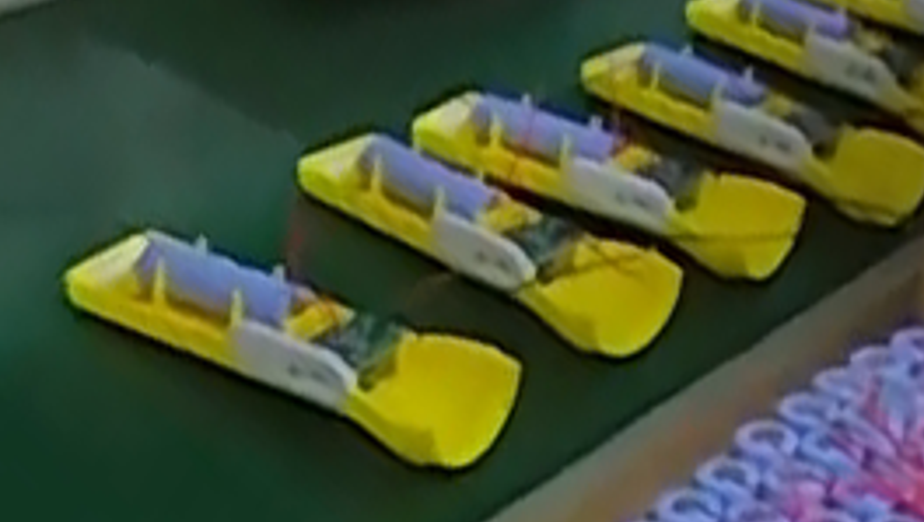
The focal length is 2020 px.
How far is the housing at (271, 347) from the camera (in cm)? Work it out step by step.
Endpoints: (71, 265), (507, 425)
Actual size ≈ 15.4 cm
Size in pixels = sqrt((507 - 71)^2 + (425 - 265)^2) = 464 px
Distance from the camera = focal length * actual size / size in pixels = 2020 * 15.4 / 464 = 67.0 cm
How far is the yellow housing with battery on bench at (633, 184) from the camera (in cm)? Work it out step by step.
Endpoints: (419, 113), (794, 248)
Actual size ≈ 15.4 cm
Size in pixels = sqrt((794 - 419)^2 + (248 - 113)^2) = 399 px
Distance from the camera = focal length * actual size / size in pixels = 2020 * 15.4 / 399 = 78.0 cm
